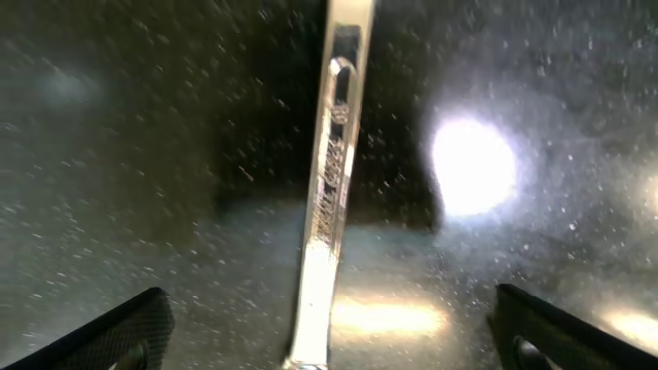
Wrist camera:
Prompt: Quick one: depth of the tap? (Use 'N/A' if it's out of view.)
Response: N/A

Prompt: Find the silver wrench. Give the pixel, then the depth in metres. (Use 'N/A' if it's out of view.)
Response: column 331, row 185, 0.105 m

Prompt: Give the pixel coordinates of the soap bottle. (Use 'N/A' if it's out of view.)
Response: N/A

